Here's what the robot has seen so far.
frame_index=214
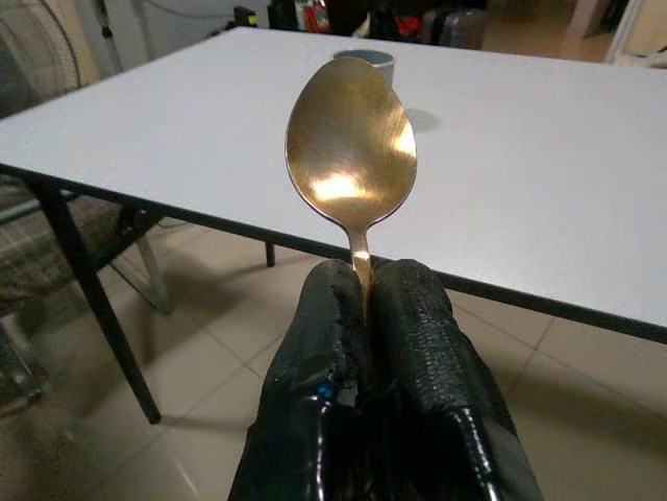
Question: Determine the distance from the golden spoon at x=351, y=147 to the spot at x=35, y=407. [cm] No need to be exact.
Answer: I get 105 centimetres.

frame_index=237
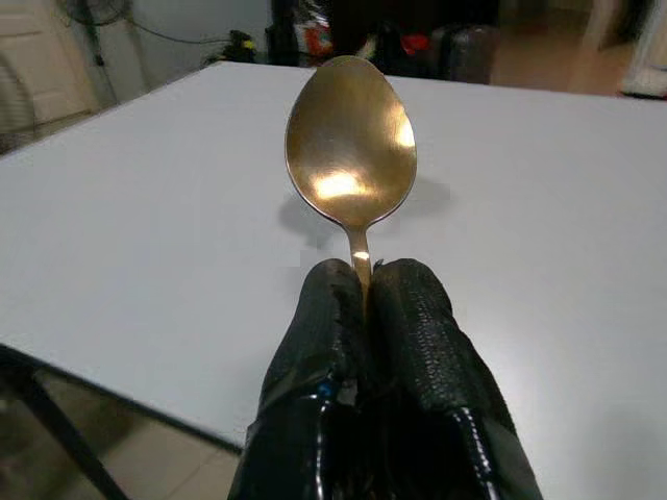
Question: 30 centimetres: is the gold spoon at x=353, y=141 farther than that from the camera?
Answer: no

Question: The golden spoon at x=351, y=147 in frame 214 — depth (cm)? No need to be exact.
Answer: The depth is 13 centimetres.

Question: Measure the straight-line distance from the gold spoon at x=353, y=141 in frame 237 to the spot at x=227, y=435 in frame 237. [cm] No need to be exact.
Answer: I get 16 centimetres.

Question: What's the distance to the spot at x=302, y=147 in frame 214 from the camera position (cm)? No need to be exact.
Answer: Depth: 13 centimetres.

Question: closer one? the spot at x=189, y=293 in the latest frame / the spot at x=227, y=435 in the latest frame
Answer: The spot at x=227, y=435 in the latest frame is closest.

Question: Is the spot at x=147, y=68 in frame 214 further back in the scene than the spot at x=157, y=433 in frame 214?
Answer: no

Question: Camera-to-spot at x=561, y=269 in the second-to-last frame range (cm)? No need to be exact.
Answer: Maybe 30 centimetres.

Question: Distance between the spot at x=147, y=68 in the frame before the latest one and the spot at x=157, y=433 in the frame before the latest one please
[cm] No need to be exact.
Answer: Roughly 69 centimetres.

